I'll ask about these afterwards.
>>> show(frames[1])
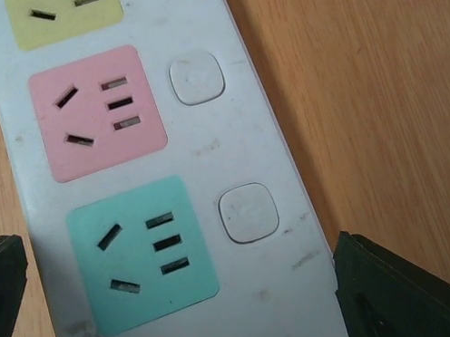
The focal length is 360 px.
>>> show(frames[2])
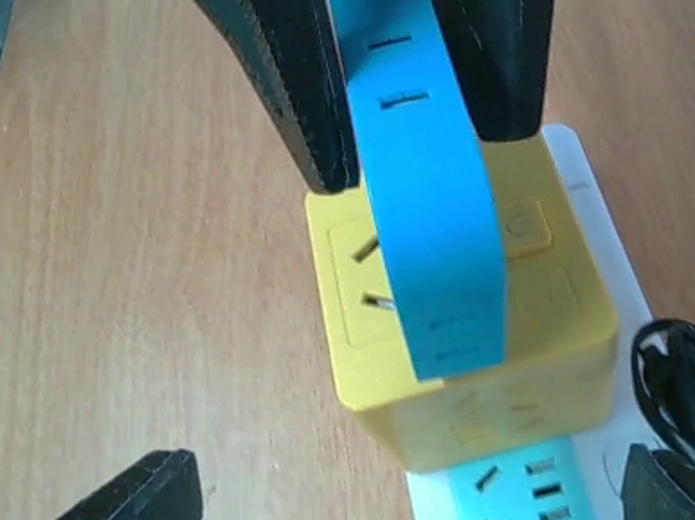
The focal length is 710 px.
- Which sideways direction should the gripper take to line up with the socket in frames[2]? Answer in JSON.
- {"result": "right"}
